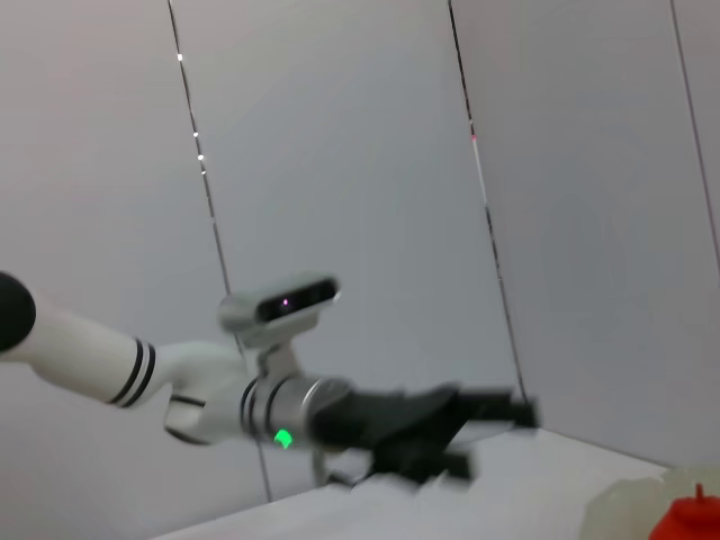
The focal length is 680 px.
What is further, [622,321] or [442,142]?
[442,142]

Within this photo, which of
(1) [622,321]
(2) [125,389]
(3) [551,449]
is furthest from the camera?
(3) [551,449]

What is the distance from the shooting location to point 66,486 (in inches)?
33.46

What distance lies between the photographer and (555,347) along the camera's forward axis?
941 millimetres

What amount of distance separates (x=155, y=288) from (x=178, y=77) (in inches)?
10.93

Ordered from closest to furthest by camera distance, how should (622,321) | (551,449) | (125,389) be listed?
(125,389)
(622,321)
(551,449)

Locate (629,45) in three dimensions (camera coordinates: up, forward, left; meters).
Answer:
(0.235, 0.712, -0.271)

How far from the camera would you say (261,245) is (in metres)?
0.924

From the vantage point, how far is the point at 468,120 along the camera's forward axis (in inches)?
40.05

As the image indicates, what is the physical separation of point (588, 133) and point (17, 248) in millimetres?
694

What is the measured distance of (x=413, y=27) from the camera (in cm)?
99.5

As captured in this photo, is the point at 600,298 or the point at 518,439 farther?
the point at 518,439

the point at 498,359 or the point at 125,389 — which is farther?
the point at 498,359

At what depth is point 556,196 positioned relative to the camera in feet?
2.864

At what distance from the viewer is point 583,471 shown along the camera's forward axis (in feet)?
2.677

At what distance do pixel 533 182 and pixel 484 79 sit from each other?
0.576 feet

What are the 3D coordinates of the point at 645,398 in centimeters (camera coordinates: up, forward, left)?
(-14.7, 79.6, -32.1)

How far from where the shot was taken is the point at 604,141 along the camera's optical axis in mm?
772

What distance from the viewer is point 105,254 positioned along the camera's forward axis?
86.6 cm

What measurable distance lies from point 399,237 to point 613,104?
13.72 inches

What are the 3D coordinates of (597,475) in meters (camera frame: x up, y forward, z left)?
(-0.236, 0.795, -0.266)

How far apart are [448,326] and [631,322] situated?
0.283m

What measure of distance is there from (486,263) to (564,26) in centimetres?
35.6
